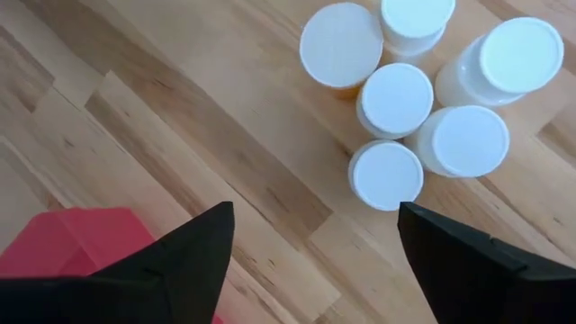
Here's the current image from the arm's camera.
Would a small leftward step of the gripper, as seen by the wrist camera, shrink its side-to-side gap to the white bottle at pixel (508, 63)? no
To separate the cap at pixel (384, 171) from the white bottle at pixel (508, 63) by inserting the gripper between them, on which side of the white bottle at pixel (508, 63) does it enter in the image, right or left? left
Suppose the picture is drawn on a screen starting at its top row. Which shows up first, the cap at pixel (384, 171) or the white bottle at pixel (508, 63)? the white bottle
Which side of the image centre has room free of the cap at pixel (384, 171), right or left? left
